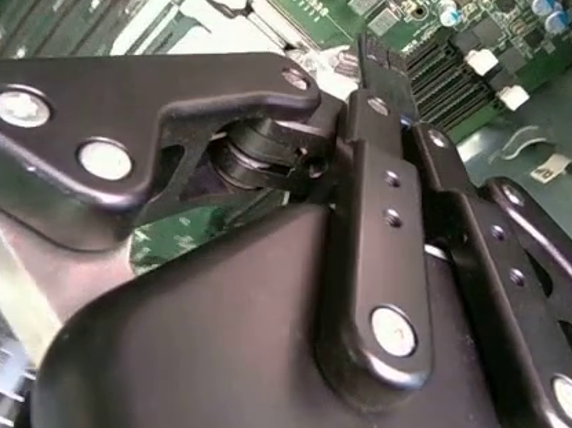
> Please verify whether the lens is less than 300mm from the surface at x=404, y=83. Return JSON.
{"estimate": true}
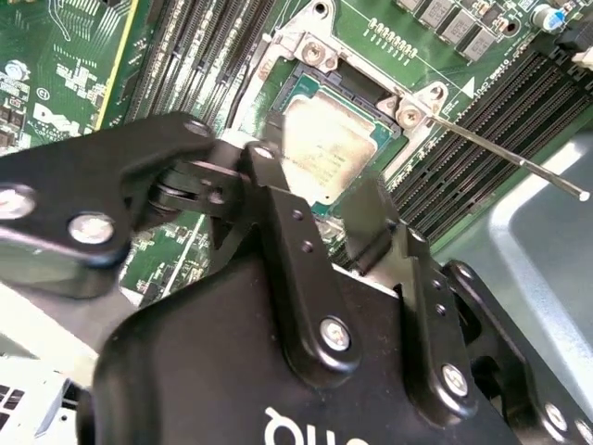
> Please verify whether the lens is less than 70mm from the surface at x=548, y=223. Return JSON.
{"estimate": false}
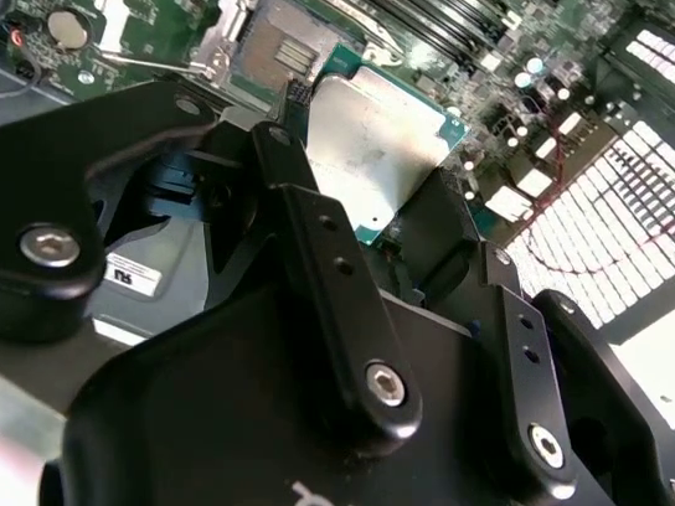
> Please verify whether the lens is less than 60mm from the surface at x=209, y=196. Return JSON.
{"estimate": false}
